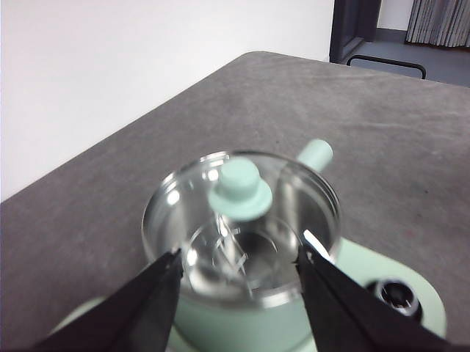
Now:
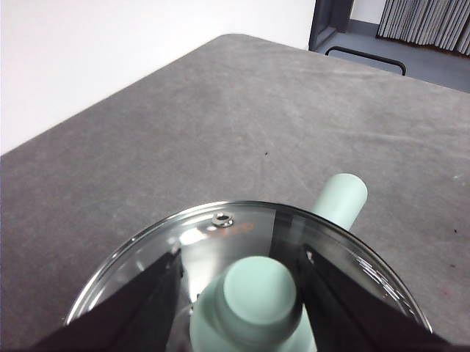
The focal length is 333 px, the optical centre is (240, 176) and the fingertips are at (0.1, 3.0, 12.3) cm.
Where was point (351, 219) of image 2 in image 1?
[318, 168]
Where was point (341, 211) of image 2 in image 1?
[312, 162]
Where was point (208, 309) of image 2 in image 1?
[217, 188]
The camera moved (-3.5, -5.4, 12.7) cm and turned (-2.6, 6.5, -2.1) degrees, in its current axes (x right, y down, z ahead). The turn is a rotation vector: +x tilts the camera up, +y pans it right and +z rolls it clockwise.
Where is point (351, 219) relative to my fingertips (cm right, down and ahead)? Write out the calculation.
Match in image 1: (318, 168)
Lens distortion: small
Without the rotation = (318, 168) rotated by (2.6, -6.5, 2.1) degrees = (280, 155)
Disparity in x = 280 - 351 = -71 px
Pixels from centre = 280 - 240 = 40 px
Depth = (focal length * move right - pixels from centre * move ahead) / disparity = (333 * (-3.5) - 40 * 12.7) / (-71) = (-1165.5 - 508) / (-71) = -1673.5 / (-71) = 23.6 cm
Right of the camera = (x - centre x) * depth / focal length = (351 - 240) * 23.6 / 333 = 7.9 cm
Down from the camera = (y - centre y) * depth / focal length = (219 - 176) * 23.6 / 333 = 3.0 cm
From the fingertips = (right, down, depth) - fingertips = (7.9, 3.0, 23.6) - (0.1, 3.0, 12.3) = (7.8, 0.0, 11.3) cm
Between the fingers? no
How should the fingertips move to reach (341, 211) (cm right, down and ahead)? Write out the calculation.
Match in image 1: (312, 162)
Lens distortion: small
Without the rotation = (312, 162) rotated by (2.6, -6.5, 2.1) degrees = (274, 149)
Disparity in x = 274 - 341 = -67 px
Pixels from centre = 274 - 240 = 34 px
Depth = (focal length * move right - pixels from centre * move ahead) / disparity = (333 * (-3.5) - 34 * 12.7) / (-67) = (-1165.5 - 431.8) / (-67) = -1597.3 / (-67) = 23.8 cm
Right of the camera = (x - centre x) * depth / focal length = (341 - 240) * 23.8 / 333 = 7.2 cm
Down from the camera = (y - centre y) * depth / focal length = (211 - 176) * 23.8 / 333 = 2.5 cm
From the fingertips = (right, down, depth) - fingertips = (7.2, 2.5, 23.8) - (0.1, 3.0, 12.3) = (7.1, -0.5, 11.5) cm
Between the fingers? no
